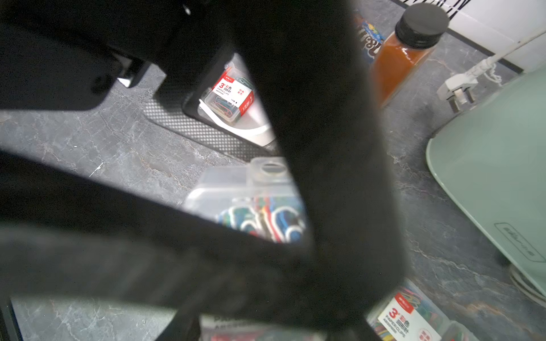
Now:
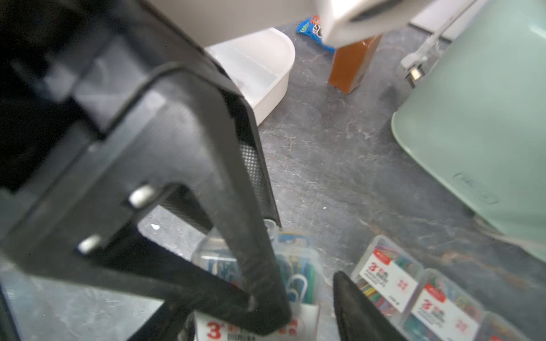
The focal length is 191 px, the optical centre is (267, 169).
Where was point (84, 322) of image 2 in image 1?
[85, 327]
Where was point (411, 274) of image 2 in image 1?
[434, 326]
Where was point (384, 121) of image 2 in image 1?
[417, 146]
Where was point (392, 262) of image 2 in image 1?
[415, 309]
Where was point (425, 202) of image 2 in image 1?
[454, 243]
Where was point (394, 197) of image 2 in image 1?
[420, 233]
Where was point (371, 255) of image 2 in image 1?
[392, 299]
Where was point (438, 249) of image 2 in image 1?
[464, 297]
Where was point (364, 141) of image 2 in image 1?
[392, 166]
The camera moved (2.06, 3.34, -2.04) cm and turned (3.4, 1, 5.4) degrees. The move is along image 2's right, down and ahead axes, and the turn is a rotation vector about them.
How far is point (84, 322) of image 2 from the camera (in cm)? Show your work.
Same point in image 1: (85, 327)
Lens distortion: small, but non-square pixels can throw off triangulation
Estimated depth ≈ 22.9 cm
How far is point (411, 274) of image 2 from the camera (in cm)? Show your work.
Same point in image 1: (434, 326)
Lens distortion: small, but non-square pixels can throw off triangulation
Estimated depth ≈ 19.5 cm
